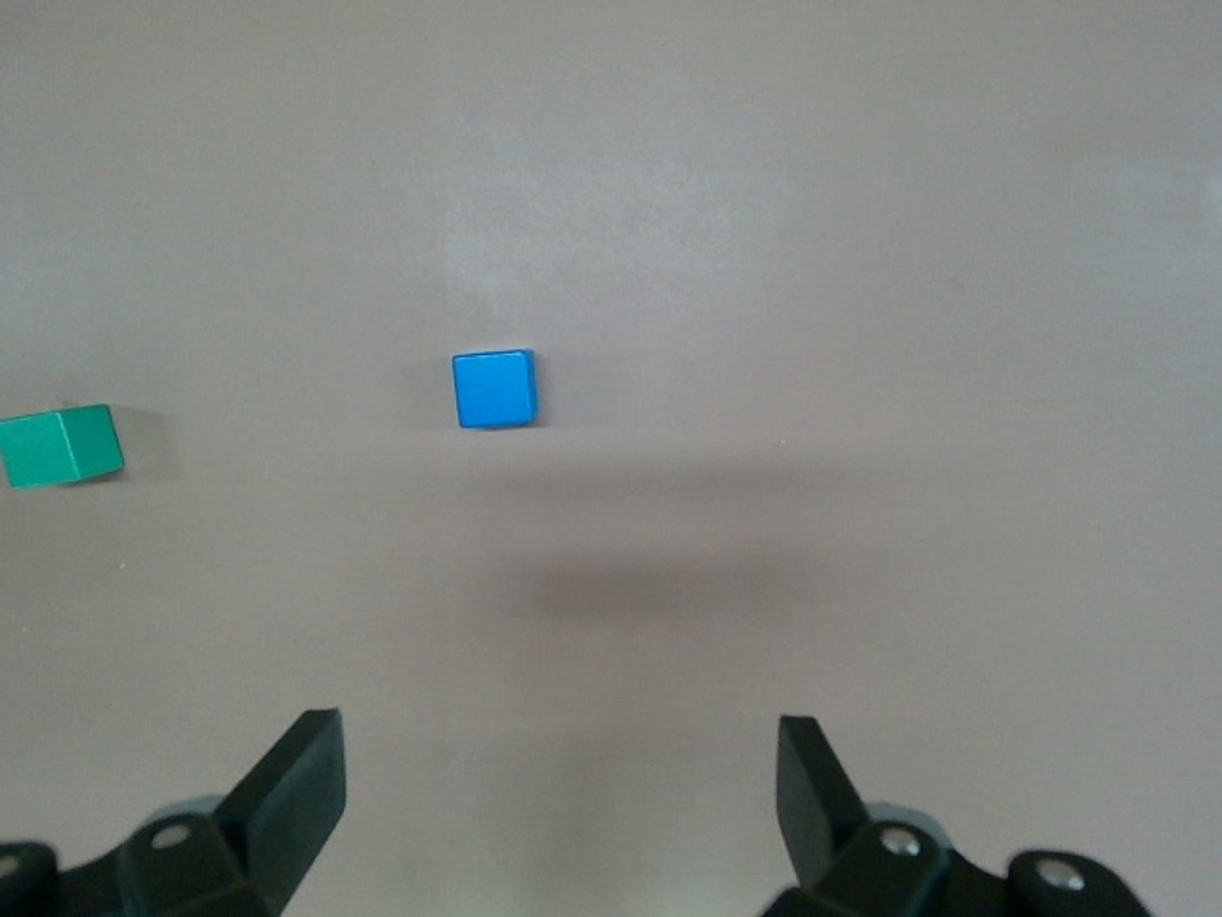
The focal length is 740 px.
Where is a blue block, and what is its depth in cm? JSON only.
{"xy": [493, 383], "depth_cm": 49.8}
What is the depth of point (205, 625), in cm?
57.8
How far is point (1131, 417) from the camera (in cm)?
54.8
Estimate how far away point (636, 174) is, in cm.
51.9
